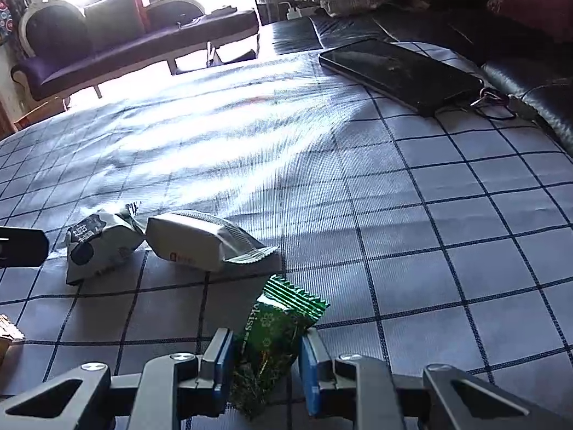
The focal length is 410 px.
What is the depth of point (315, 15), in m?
1.714
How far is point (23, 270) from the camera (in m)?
0.237
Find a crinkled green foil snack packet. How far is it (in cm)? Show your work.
Position in the image: (284, 313)
Edge pixels: (244, 333), (291, 362)
Size in pixels = sqrt((291 - 244)^2 + (362 - 333)^2) = 55 px
Physical size: about 1.8 cm
Depth = focal length * physical size / size in pixels = 410 * 1.8 / 55 = 13.4 cm
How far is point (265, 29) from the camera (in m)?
1.788
